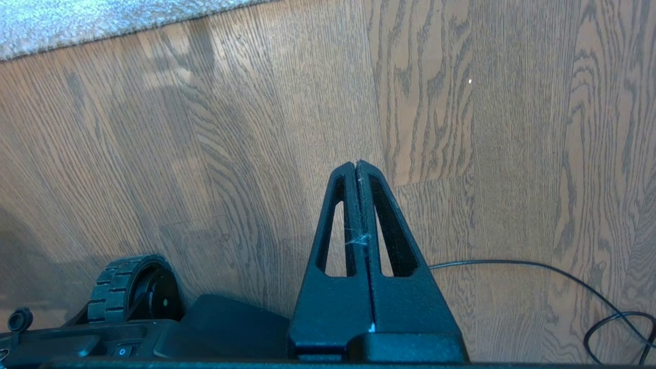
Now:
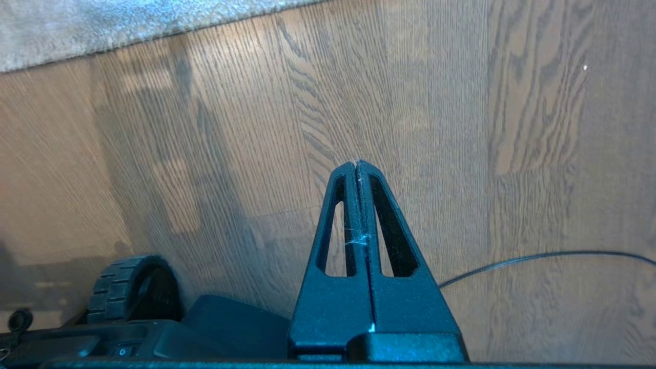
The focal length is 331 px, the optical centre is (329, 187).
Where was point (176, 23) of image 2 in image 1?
[59, 37]
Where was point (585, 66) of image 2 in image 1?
[470, 80]
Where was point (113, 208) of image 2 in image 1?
[22, 217]
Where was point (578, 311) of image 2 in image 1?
[494, 318]
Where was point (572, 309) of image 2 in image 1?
[488, 317]
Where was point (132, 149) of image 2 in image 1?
[34, 159]
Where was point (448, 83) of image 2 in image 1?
[337, 95]
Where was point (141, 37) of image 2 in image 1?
[26, 50]
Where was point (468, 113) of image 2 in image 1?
[360, 124]
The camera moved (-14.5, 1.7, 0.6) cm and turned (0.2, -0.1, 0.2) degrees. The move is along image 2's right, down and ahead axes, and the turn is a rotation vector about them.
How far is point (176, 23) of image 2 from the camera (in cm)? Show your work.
Match in image 1: (59, 37)
Lens distortion: small
Corrected for the turn = (59, 37) rotated by (-0.2, 0.1, -0.2) degrees = (60, 40)
Disparity in x = 60 − 176 = -116 px
Pixels from centre = 60 − 329 = -269 px
Depth = (focal length × move right − pixels from centre × move ahead) / disparity = (331 × (-14.5) − (-269) × 0.6) / (-116) = (-4799.5 − (-161.4)) / (-116) = -4638.1 / (-116) = 40.0 cm
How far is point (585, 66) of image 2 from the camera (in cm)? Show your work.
Match in image 1: (470, 80)
Lens distortion: small
Corrected for the turn = (470, 80) rotated by (-0.2, 0.1, -0.2) degrees = (470, 81)
Disparity in x = 470 − 585 = -115 px
Pixels from centre = 470 − 329 = 141 px
Depth = (focal length × move right − pixels from centre × move ahead) / disparity = (331 × (-14.5) − 141 × 0.6) / (-115) = (-4799.5 − 84.6) / (-115) = -4884.1 / (-115) = 42.5 cm
